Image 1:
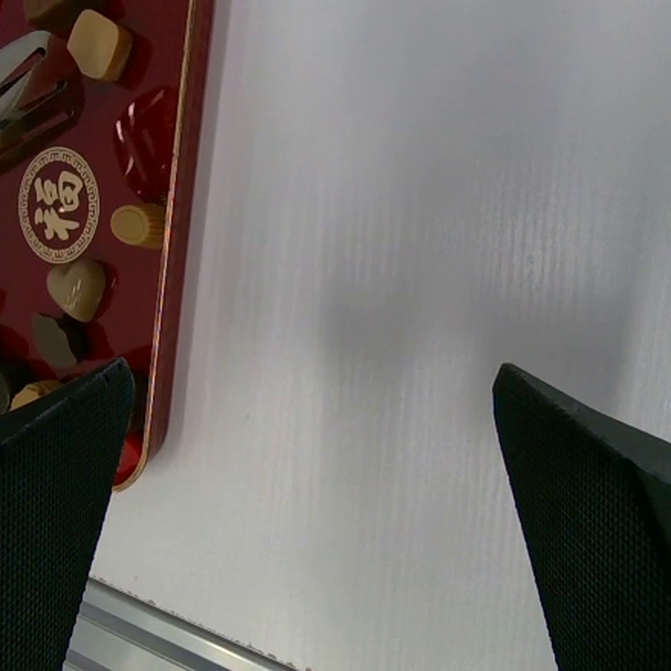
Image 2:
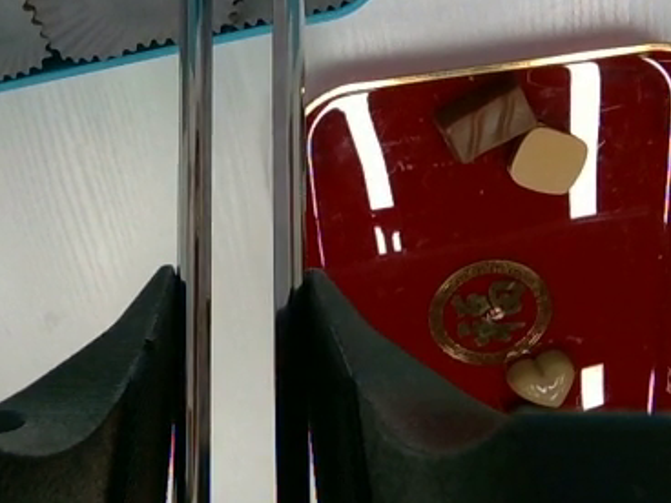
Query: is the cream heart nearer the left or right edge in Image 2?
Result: Right.
